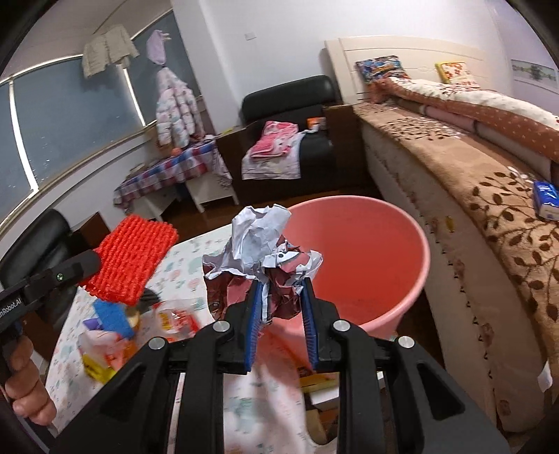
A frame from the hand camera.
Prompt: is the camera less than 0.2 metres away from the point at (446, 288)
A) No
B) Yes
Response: A

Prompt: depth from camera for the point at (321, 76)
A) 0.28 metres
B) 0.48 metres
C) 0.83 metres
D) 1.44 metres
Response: D

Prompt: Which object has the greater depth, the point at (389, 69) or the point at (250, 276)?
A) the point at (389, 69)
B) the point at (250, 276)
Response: A

